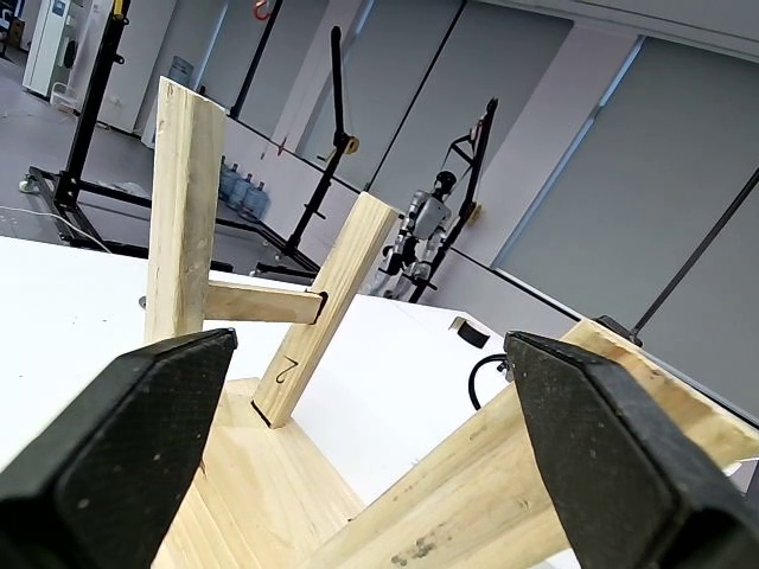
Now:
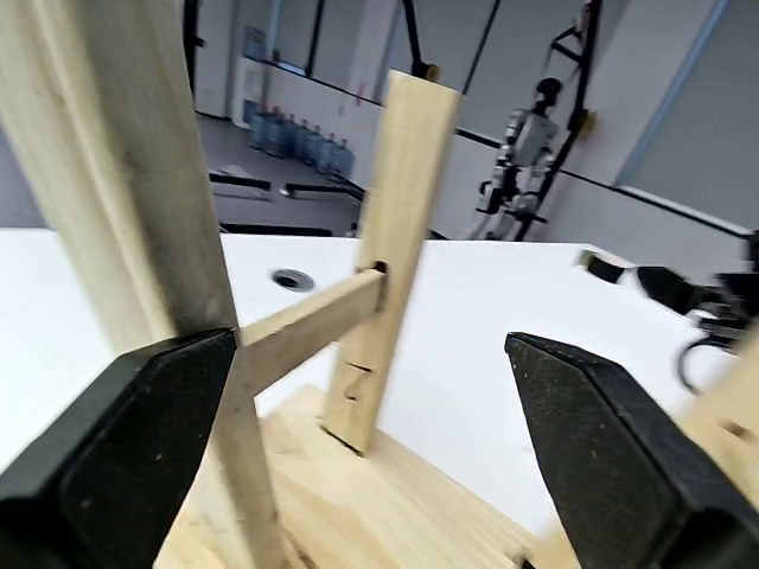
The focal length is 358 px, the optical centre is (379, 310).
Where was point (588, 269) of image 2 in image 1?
[458, 333]
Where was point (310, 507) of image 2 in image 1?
hidden
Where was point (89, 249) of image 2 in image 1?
moved
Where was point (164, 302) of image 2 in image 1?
moved
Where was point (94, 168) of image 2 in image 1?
moved
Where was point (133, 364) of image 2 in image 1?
on the gripper
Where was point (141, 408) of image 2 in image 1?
on the gripper
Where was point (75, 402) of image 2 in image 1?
on the gripper
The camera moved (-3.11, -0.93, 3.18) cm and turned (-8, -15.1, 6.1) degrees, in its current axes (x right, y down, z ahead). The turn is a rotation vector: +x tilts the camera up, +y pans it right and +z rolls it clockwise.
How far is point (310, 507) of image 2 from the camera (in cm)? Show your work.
In image 1: hidden, so can't triangulate
Depth ≈ 20.6 cm
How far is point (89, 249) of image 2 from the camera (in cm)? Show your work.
In image 1: it moved, so can't triangulate
Depth ≈ 8.1 cm
